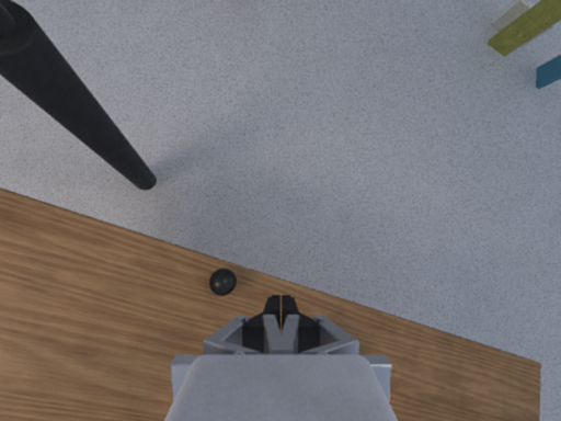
Along the camera's viewing axis, the ball seen at column 222, row 282 is 32.1 cm out.
Along the camera's viewing axis, the spot at column 261, row 245 is 112.8 cm out.
Along the camera's viewing axis, the spot at column 336, row 27 is 149.2 cm out.
